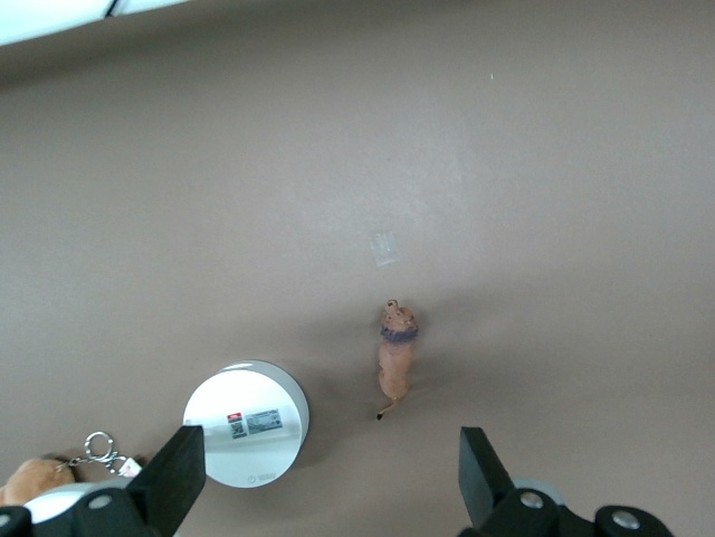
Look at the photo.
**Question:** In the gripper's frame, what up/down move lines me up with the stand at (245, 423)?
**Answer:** 10.8 cm down.

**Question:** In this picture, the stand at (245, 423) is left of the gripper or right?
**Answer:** Left.

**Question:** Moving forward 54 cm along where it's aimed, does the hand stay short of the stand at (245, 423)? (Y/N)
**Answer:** N.

